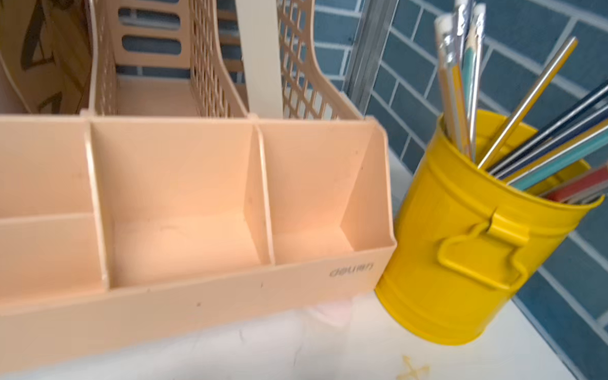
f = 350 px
Pixel (32, 290) is at a depth of 0.175 m.
The vector from pixel (365, 369) to pixel (176, 291) has a length of 0.124 m.
Pixel (536, 230) lies at roughly 0.178 m from the camera.
